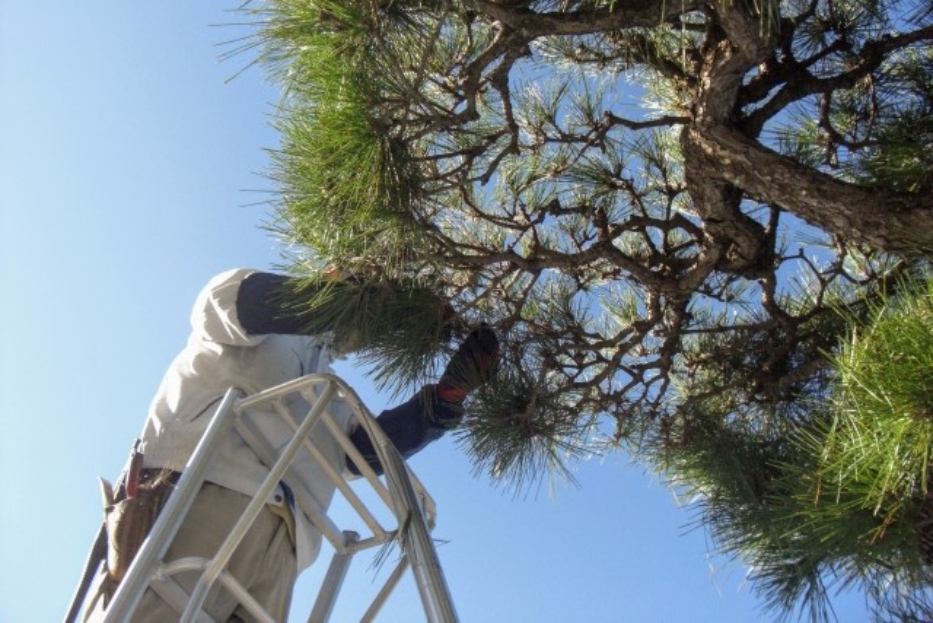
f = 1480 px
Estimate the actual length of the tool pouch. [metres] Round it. 0.2 m
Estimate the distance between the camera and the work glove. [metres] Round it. 3.2 m
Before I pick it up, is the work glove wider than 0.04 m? Yep
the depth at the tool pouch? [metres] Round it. 2.8 m
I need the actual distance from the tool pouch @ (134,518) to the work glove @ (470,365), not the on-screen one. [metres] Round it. 0.8 m
